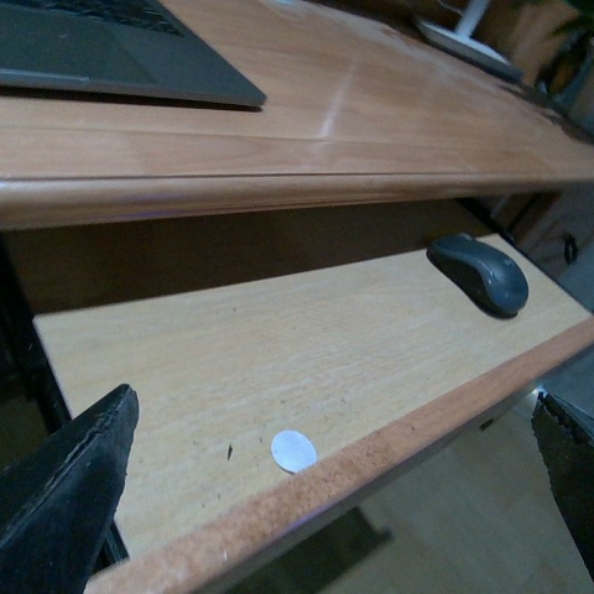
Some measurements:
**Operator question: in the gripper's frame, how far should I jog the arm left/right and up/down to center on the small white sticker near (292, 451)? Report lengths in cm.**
left 0.8 cm, down 11.7 cm

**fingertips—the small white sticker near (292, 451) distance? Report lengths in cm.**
around 15.3 cm

